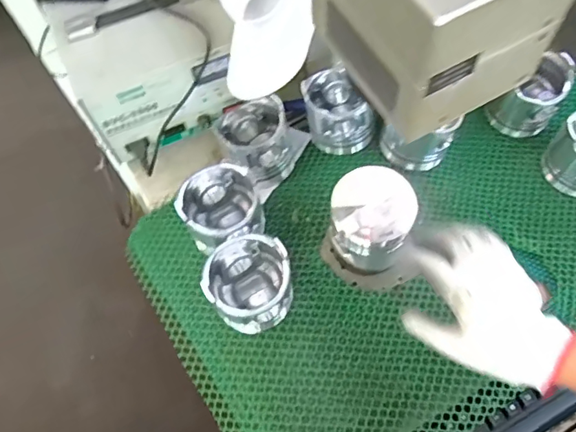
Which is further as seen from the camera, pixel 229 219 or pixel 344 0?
pixel 229 219

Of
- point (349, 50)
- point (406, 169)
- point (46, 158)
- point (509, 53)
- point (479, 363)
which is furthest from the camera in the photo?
point (46, 158)

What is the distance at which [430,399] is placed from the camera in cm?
54.5

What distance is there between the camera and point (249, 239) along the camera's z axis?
568 mm

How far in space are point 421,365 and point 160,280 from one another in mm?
320

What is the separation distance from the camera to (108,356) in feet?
4.905

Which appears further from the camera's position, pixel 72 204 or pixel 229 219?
pixel 72 204

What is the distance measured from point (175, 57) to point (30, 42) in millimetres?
269

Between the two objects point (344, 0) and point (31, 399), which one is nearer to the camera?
point (344, 0)

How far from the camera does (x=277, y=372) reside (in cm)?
56.7

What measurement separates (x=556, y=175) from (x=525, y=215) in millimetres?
69

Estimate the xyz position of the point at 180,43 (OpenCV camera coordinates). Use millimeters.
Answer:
(-128, -208, 626)

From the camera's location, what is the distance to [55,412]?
1424 mm

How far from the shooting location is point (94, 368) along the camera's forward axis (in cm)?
147.4

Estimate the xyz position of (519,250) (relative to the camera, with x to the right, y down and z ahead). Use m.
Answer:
(0.285, 0.043, 0.614)

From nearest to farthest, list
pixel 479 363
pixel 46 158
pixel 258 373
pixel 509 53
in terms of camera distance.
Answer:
pixel 509 53 < pixel 479 363 < pixel 258 373 < pixel 46 158

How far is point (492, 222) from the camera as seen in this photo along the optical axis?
638 millimetres

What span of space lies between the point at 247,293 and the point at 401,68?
38.5 centimetres

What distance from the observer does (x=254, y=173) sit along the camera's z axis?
67.7 cm

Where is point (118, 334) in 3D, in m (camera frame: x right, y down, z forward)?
(-0.486, 0.339, 1.511)

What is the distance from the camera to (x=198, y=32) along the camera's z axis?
62.3 cm

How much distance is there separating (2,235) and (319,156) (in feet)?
5.586
